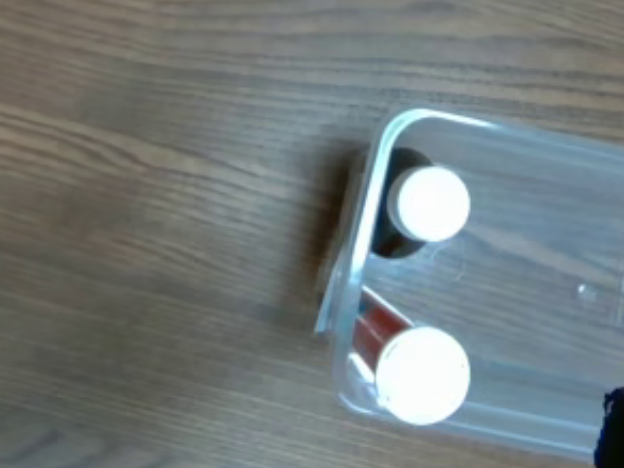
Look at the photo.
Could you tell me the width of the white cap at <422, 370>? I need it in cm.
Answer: ~3.4 cm
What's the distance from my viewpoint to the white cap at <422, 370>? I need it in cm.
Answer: ~24.6 cm
